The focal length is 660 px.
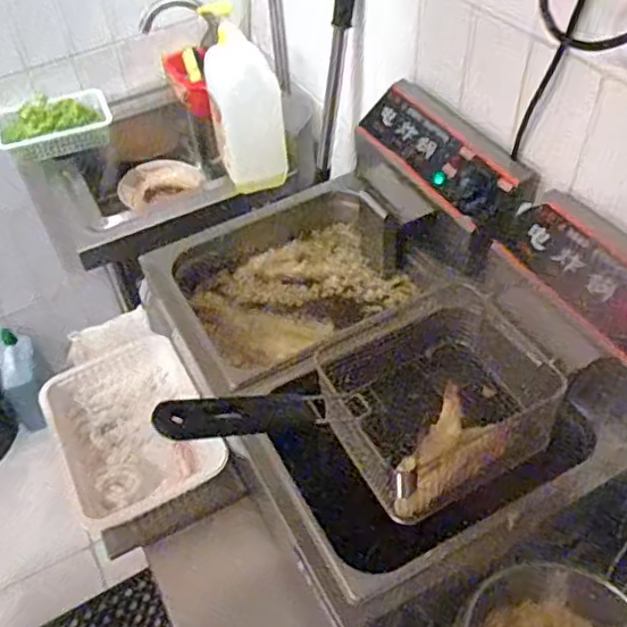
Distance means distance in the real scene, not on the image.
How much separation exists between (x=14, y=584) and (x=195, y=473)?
1.27m

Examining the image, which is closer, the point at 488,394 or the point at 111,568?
the point at 488,394

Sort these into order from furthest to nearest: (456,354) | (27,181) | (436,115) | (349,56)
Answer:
(27,181)
(349,56)
(436,115)
(456,354)

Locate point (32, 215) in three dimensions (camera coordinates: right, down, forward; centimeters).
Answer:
(-71.7, -25.0, 164.7)

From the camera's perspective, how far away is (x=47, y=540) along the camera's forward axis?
180.5 cm

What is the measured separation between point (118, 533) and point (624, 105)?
75.6 centimetres

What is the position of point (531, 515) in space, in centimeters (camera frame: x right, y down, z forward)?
(20.8, 19.4, 63.7)

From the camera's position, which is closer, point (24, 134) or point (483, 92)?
point (483, 92)

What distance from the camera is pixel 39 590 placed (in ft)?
5.77

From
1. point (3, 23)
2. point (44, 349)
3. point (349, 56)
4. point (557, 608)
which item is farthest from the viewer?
point (44, 349)

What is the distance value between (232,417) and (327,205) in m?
0.55

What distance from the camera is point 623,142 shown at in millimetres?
697

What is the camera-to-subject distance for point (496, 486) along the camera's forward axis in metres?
0.69

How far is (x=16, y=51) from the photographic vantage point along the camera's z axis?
4.609ft

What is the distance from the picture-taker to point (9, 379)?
197.7 cm

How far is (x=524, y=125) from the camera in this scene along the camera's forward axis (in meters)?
0.79

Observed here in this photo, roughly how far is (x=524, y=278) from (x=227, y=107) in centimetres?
66.4

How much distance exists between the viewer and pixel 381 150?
3.000 ft

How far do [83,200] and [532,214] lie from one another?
941 mm

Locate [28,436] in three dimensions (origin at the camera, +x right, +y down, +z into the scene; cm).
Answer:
(-87.6, 37.9, 197.4)

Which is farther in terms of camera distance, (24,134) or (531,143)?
(24,134)

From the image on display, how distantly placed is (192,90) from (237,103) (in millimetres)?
419

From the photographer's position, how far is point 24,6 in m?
1.36
